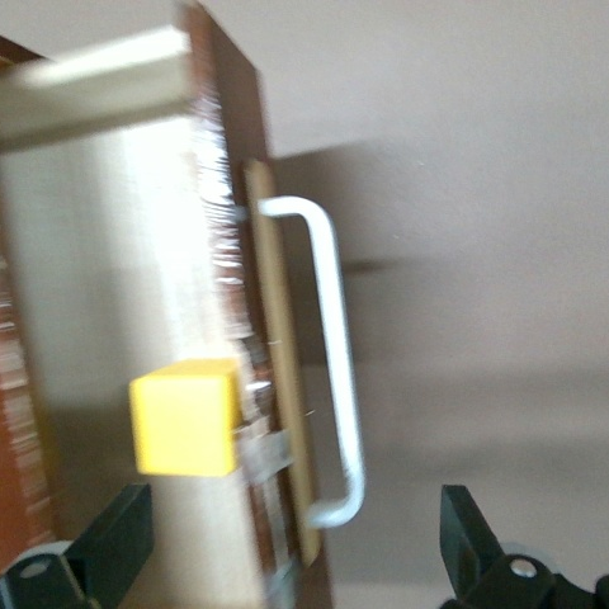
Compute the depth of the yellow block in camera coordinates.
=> roughly 238 millimeters
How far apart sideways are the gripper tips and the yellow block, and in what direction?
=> left 58 millimeters
